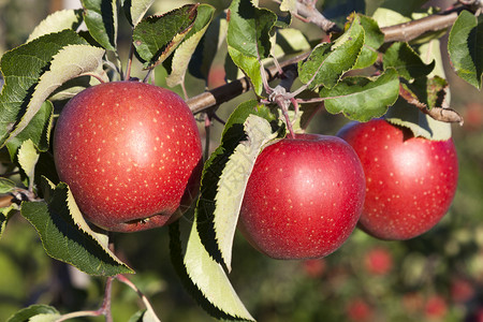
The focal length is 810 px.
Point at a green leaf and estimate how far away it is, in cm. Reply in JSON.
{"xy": [223, 181], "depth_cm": 37.2}
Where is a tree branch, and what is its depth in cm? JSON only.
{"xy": [273, 73], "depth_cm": 45.7}
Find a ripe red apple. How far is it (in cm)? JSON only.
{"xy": [128, 155], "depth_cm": 38.9}
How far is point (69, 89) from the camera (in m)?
0.438
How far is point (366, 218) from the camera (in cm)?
50.5
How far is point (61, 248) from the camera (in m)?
0.388
